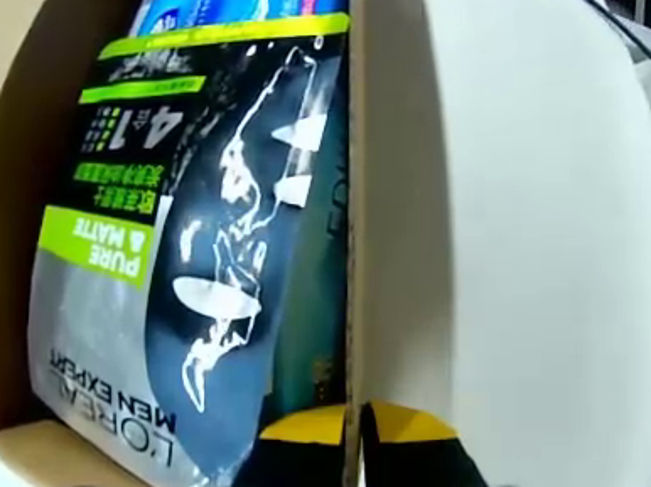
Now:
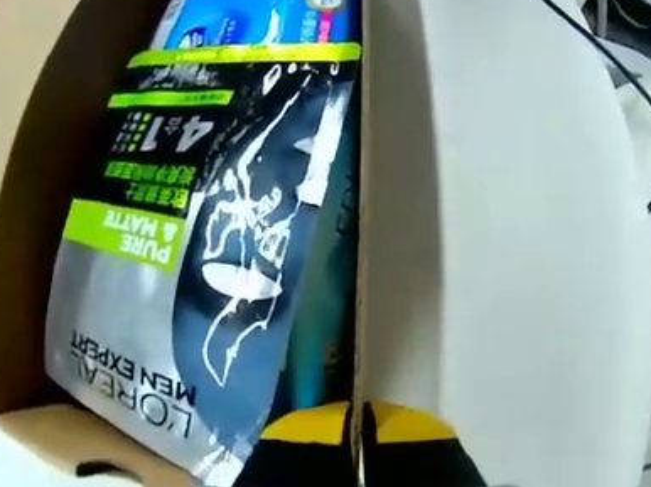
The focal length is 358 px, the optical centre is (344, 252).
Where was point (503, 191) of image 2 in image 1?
[517, 179]
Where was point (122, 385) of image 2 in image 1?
[101, 408]
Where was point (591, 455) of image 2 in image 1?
[607, 464]
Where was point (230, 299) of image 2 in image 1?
[204, 317]
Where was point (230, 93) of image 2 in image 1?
[202, 79]
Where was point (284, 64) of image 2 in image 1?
[261, 42]
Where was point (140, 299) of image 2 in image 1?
[112, 316]
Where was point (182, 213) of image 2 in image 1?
[150, 219]
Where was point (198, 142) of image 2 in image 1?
[166, 136]
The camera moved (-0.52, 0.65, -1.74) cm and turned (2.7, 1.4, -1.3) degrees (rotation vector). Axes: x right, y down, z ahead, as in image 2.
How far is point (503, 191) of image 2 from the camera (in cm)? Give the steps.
In image 1: (517, 179)
Lens distortion: too large to triangulate
Depth by eye ≈ 16.9 cm
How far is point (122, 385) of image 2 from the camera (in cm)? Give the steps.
In image 1: (101, 408)
Lens distortion: too large to triangulate
Depth by eye ≈ 10.2 cm
